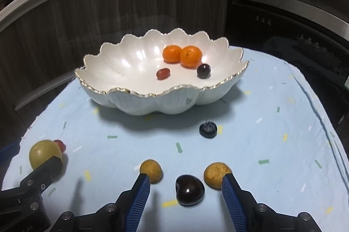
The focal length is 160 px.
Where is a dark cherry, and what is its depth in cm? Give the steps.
Location: (189, 190)
Endpoints: (175, 191), (205, 189)
Span in the image = √((205 − 175)² + (191 − 189)²) = 30 px
Physical span ≈ 2.6 cm
Depth = focal length × physical span / span in the image = 160 × 2.6 / 30 = 13.9 cm
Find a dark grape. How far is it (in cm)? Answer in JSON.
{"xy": [203, 70], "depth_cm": 27.3}
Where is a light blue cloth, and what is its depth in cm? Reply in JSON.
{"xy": [274, 142], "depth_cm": 19.1}
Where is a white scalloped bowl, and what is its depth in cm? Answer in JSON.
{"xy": [141, 102], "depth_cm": 16.3}
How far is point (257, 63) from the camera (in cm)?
35.6
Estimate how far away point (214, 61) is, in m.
0.295
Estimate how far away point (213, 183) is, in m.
0.144
